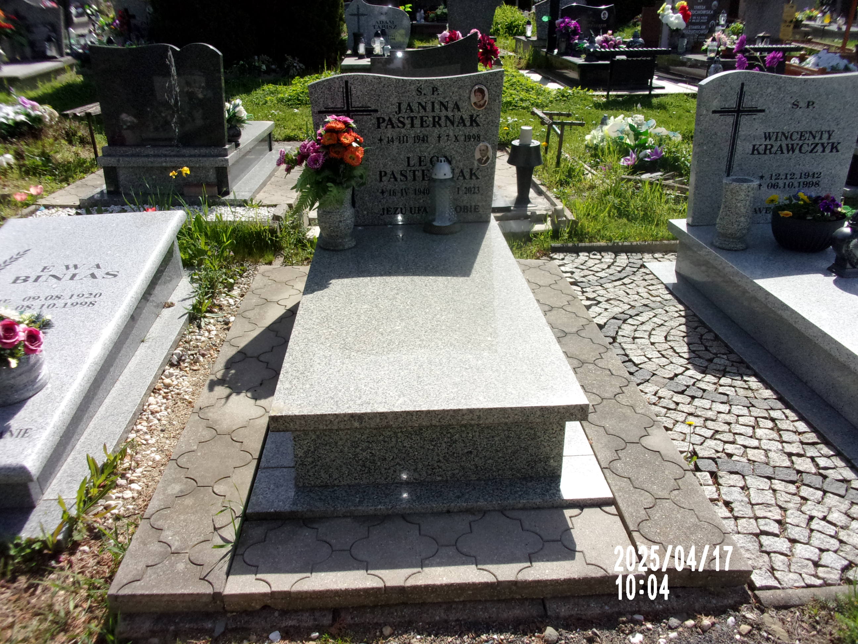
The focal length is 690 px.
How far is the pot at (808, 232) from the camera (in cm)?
306.3
